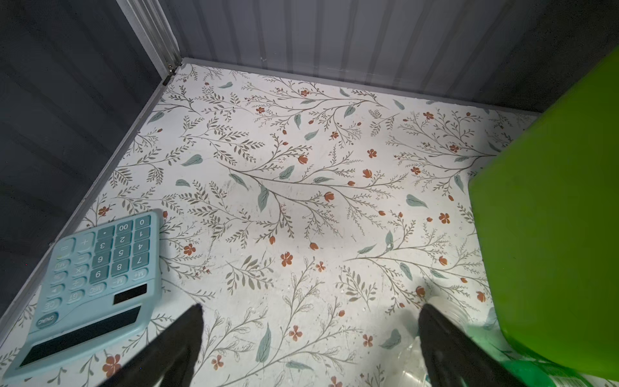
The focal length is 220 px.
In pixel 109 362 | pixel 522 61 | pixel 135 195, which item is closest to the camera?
pixel 109 362

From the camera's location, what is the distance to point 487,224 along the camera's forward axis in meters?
0.29

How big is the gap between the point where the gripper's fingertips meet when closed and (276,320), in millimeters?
187

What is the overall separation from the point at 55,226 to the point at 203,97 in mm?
294

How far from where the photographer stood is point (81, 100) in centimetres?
33.7

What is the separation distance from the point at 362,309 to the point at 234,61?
20.13 inches

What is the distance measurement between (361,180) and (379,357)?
215 mm

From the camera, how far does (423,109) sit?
0.41 m

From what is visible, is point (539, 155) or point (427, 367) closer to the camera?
point (427, 367)

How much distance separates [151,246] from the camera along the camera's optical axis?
26.7 cm

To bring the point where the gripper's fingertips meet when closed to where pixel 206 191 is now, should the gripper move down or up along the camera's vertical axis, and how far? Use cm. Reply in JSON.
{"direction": "up", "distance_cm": 5.4}

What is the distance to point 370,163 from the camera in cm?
35.6

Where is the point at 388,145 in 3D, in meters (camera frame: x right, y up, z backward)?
(0.136, 0.077, -0.374)

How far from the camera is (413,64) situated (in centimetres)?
42.0

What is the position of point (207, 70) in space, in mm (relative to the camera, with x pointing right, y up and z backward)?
(-206, 231, -437)

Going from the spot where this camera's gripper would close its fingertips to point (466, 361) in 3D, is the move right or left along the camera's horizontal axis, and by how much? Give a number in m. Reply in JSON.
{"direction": "right", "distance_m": 0.049}

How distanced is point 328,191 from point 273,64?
312mm

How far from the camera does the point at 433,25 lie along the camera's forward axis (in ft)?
1.19

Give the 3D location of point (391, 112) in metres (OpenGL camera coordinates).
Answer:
(0.153, 0.142, -0.408)

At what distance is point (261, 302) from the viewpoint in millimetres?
262

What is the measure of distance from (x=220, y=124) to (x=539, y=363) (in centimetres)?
50.3

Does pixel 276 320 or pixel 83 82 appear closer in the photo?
pixel 276 320

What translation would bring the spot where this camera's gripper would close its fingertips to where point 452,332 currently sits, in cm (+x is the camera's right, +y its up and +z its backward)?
(5.0, 0.6, 1.9)

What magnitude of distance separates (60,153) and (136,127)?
0.14 metres

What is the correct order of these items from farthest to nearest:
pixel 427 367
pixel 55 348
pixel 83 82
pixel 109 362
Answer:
1. pixel 83 82
2. pixel 109 362
3. pixel 55 348
4. pixel 427 367

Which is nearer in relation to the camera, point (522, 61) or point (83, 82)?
point (83, 82)

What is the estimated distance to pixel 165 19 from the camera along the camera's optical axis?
1.395 feet
